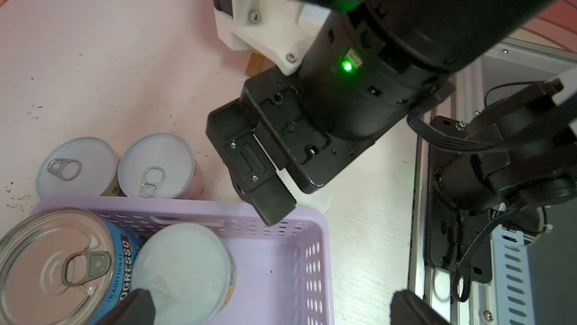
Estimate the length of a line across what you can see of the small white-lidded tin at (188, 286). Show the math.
Physical size ≈ 7.4 cm
Edges: (159, 231), (207, 321)
Apparent size = √((207 - 159)² + (321 - 231)²) = 102 px
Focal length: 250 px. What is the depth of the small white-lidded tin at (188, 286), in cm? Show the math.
Depth = focal length · physical size / apparent size = 250 · 7.4 / 102 = 18.1 cm
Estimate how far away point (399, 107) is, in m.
0.109
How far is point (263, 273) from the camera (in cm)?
27.6
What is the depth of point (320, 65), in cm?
12.0
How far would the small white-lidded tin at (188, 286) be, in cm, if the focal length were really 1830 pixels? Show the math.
Depth = focal length · physical size / apparent size = 1830 · 7.4 / 102 = 132.8 cm
